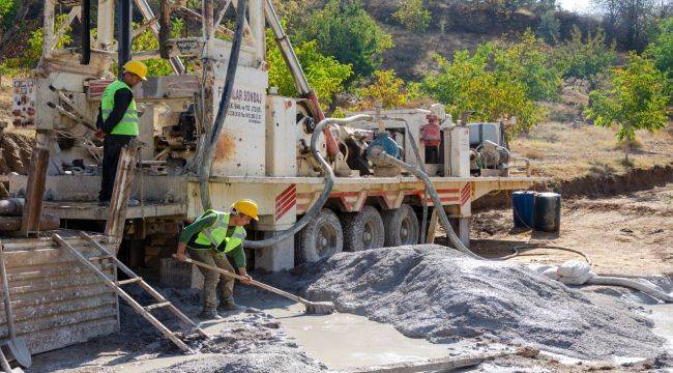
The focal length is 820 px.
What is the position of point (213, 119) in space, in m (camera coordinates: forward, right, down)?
(9.33, -1.39, -0.76)

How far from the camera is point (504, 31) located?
57625 millimetres

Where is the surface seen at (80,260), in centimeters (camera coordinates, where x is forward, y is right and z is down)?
(686, -214, 62)

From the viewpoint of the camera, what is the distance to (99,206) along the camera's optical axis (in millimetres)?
8125

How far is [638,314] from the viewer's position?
9.47 meters

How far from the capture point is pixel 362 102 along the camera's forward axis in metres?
27.8

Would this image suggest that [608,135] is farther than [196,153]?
Yes

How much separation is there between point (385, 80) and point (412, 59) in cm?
2328

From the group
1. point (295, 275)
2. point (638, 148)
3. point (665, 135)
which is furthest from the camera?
point (665, 135)

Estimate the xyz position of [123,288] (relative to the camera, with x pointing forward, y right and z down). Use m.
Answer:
(8.59, -2.22, 1.07)

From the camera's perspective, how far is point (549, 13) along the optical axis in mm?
57938

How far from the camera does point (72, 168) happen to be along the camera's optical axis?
9773mm

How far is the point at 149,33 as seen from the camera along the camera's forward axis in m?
20.5

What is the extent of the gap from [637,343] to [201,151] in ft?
16.3

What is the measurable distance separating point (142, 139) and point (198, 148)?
1.08 m

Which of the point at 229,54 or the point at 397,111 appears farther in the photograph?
the point at 397,111

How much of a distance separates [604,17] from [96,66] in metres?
56.5

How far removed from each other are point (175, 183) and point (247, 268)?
2.03 metres

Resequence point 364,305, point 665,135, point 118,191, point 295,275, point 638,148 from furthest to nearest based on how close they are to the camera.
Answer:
point 665,135 → point 638,148 → point 295,275 → point 364,305 → point 118,191

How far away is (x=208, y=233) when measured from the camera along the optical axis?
802cm

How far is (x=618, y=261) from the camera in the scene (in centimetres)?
1418

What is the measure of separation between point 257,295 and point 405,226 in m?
5.03

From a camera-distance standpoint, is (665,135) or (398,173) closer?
(398,173)
